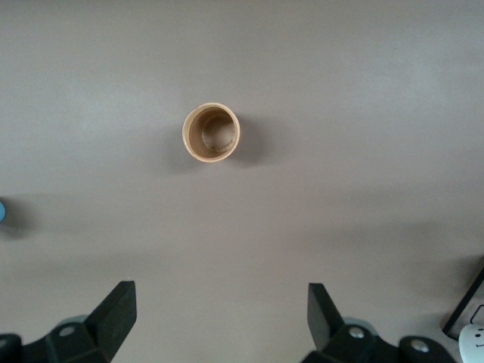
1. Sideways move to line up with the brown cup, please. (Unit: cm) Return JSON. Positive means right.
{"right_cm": -4.5}
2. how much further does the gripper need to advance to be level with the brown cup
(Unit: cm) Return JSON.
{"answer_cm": 37.8}
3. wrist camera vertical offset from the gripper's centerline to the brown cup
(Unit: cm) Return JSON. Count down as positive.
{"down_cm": -11.7}
